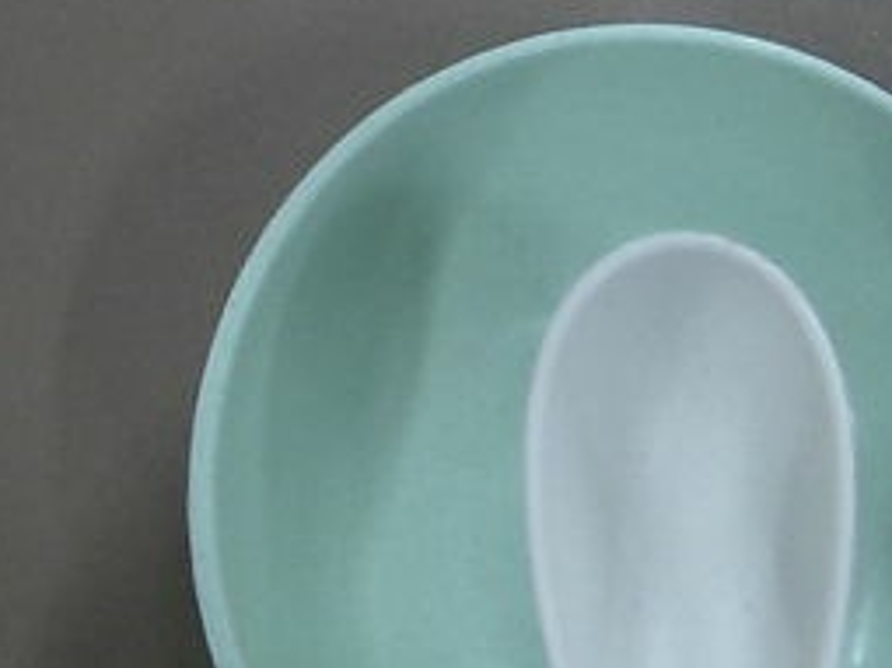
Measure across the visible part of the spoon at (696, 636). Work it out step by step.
Physical span ≈ 2.9 cm
Edges: (543, 636), (841, 636)
Apparent span = 841 - 543 = 298 px
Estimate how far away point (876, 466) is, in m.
0.27
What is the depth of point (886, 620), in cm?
26.1
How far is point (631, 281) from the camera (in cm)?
18.4
